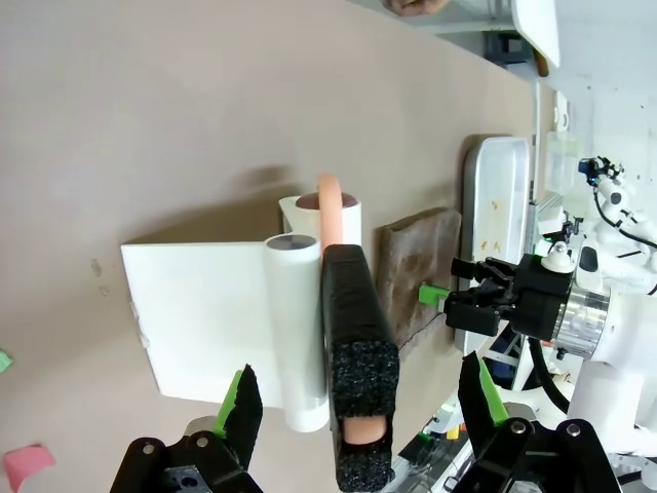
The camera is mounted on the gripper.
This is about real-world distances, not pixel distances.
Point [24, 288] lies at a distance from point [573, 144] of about 209.1 centimetres.
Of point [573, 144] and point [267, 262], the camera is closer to point [267, 262].
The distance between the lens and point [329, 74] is 27.0 centimetres.
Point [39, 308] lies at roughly 15.3 centimetres from the camera.
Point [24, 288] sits 14.5 centimetres from the camera.
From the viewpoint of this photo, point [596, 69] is 231.5 centimetres away.
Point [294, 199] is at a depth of 25.5 centimetres.
